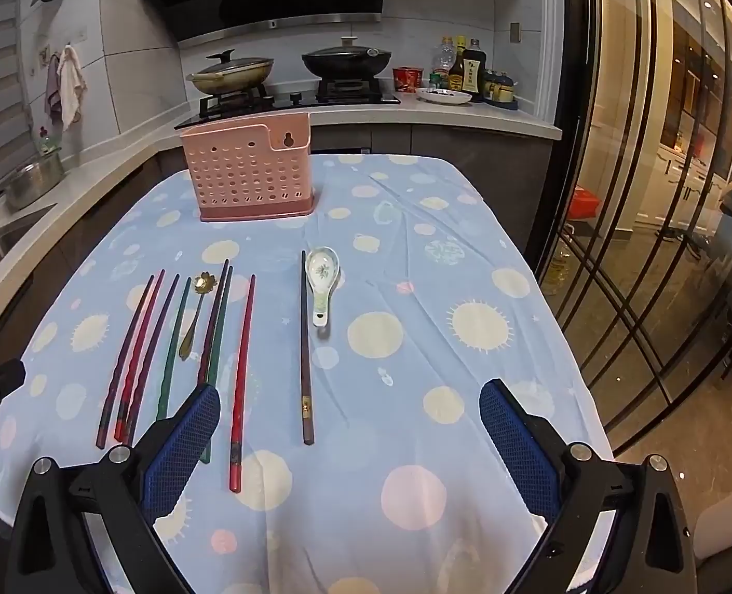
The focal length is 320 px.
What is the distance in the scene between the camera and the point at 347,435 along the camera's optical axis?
0.743ft

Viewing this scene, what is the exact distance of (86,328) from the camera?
0.287 m

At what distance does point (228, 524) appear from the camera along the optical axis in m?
0.167

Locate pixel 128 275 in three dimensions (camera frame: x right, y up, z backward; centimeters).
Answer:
(-33.1, 3.0, -36.0)

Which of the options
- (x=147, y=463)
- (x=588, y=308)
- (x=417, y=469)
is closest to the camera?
(x=147, y=463)

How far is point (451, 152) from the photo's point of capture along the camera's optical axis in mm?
912

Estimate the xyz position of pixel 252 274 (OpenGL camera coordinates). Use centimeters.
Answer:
(-13.3, 2.7, -36.1)

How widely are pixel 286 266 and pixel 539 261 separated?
1.227 meters

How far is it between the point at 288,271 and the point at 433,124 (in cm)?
74.2

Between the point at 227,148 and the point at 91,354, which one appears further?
the point at 227,148

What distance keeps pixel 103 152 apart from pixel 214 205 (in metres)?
0.803

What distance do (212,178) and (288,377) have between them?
32.4 centimetres

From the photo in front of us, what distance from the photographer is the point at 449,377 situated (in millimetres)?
265

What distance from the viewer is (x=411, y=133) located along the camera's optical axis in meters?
0.865

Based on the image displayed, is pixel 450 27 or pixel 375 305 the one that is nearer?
pixel 375 305

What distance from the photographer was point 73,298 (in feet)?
1.067

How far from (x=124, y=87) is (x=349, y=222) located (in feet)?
3.350

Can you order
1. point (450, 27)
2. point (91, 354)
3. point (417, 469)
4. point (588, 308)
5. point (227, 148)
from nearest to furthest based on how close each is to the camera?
1. point (417, 469)
2. point (91, 354)
3. point (227, 148)
4. point (450, 27)
5. point (588, 308)

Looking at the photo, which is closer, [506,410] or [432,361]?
[506,410]

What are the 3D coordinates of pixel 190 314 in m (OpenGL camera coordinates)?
(-0.190, -0.019, -0.312)

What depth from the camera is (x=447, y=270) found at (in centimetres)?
37.1

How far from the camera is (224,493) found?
184mm

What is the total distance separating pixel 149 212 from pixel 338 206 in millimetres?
369
